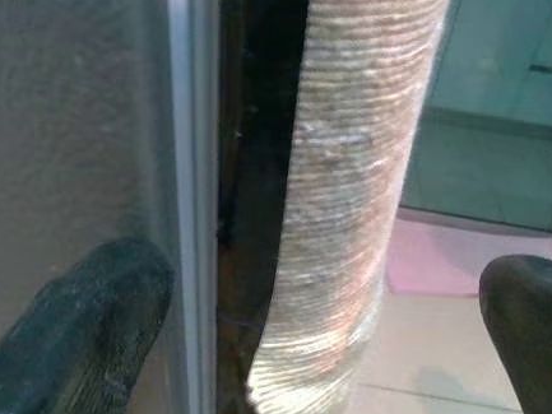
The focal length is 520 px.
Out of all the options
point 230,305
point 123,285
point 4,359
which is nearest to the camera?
point 4,359

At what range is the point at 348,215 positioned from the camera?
93 millimetres

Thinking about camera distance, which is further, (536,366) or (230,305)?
(230,305)

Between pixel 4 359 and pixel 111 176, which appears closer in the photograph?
pixel 4 359

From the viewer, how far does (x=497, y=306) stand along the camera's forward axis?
0.313 ft

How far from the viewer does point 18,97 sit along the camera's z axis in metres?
0.084

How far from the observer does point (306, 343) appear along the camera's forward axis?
0.113m

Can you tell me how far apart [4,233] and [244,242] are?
49mm

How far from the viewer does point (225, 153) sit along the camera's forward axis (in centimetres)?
8.4

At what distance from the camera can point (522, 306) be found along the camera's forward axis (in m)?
0.086

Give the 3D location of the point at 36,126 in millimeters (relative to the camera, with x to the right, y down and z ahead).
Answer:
(-40, -13, 87)

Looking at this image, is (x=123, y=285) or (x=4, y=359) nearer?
(x=4, y=359)

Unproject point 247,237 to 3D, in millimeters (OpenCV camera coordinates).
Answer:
(-5, 6, 93)

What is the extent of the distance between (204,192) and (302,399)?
0.061m

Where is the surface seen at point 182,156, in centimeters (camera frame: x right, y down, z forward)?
(-1.6, -0.8, 8.8)

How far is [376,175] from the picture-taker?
0.090 m

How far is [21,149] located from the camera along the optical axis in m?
0.090

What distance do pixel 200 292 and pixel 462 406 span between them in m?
1.047

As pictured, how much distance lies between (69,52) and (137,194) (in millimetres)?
28

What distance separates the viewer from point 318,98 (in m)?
0.078

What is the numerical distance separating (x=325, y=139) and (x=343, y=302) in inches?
1.60

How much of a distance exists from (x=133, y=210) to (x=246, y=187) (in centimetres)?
2.6

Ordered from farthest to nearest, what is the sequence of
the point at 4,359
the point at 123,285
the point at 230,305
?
the point at 230,305 → the point at 123,285 → the point at 4,359
